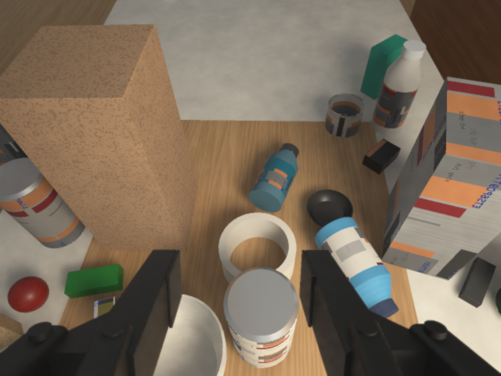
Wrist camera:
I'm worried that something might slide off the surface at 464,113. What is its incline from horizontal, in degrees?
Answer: 0°
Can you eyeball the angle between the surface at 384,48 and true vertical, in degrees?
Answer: 89°
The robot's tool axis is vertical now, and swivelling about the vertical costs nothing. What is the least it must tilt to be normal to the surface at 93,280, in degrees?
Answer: 0°
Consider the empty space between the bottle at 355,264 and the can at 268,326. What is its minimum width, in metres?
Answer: 0.071 m
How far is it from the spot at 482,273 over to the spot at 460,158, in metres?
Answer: 0.218 m
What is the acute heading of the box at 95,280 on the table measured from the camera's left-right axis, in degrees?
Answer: 9°
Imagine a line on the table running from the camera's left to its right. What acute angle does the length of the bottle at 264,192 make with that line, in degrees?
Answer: 67°
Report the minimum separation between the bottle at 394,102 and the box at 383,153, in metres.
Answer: 0.034 m
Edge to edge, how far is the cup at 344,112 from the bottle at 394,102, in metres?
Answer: 0.021 m
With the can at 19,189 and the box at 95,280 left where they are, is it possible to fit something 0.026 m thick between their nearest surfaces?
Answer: yes
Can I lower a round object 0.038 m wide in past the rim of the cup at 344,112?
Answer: yes
